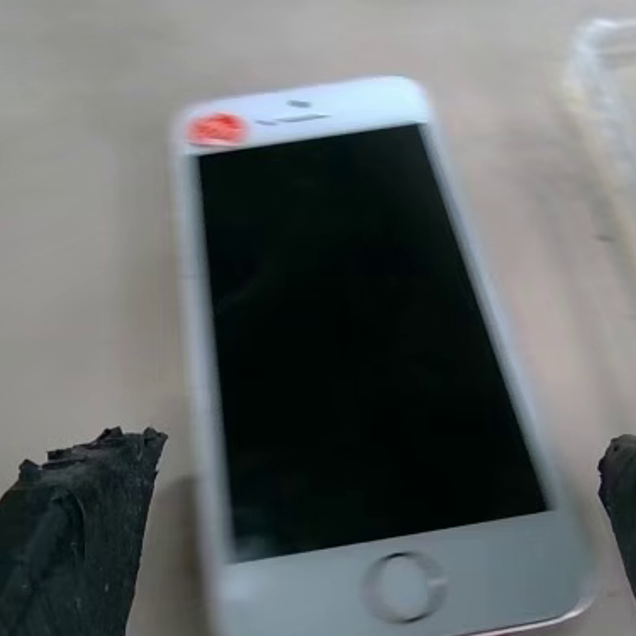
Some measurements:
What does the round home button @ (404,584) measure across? around 1.2 cm
